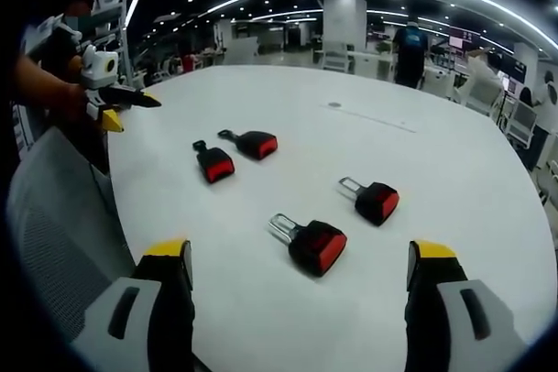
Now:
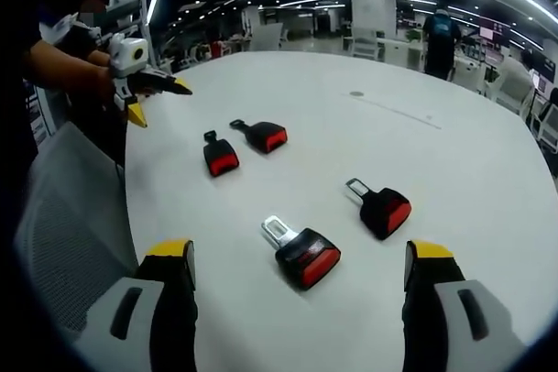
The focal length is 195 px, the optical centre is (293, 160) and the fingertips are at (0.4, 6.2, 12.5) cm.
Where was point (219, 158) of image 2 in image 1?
[215, 164]
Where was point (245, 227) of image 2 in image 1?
[250, 227]
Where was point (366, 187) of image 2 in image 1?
[356, 183]
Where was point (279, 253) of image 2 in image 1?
[293, 243]
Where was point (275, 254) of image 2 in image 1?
[287, 246]
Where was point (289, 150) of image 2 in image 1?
[280, 157]
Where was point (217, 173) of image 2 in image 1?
[213, 179]
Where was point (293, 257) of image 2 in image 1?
[307, 246]
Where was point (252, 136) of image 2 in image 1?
[243, 144]
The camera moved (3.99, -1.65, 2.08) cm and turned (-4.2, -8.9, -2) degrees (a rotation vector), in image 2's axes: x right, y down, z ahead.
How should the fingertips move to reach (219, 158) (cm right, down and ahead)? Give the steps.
Same point in image 1: (215, 164)
Lens distortion: small
With the camera's turn undone = (215, 164) rotated by (4.2, 8.9, 2) degrees = (248, 148)
Disparity in x = 248 - 219 = 29 px
Pixels from centre = 248 - 293 = -45 px
Depth = (focal length · move right - pixels from centre · move ahead) / disparity = (195 · 3.99 - (-45) · 2.08) / 29 = (778.05 - (-93.6)) / 29 = 871.65 / 29 = 30.1 cm
Right of the camera ≈ -12.1 cm
Down from the camera ≈ -0.4 cm
Offset = (right, down, depth) - fingertips = (-12.1, -0.4, 30.1) - (0.4, 6.2, 12.5) = (-12.5, -6.6, 17.6) cm
Between the fingers? no
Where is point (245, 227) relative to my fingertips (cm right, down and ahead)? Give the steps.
Same point in image 1: (250, 227)
Lens distortion: small
With the camera's turn undone = (250, 227) rotated by (4.2, 8.9, 2) degrees = (280, 209)
Disparity in x = 280 - 245 = 35 px
Pixels from centre = 280 - 293 = -13 px
Depth = (focal length · move right - pixels from centre · move ahead) / disparity = (195 · 3.99 - (-13) · 2.08) / 35 = (778.05 - (-27.04)) / 35 = 805.09 / 35 = 23.0 cm
Right of the camera ≈ -6.1 cm
Down from the camera ≈ 8.5 cm
Offset = (right, down, depth) - fingertips = (-6.1, 8.5, 23.0) - (0.4, 6.2, 12.5) = (-6.5, 2.3, 10.5) cm
Between the fingers? no
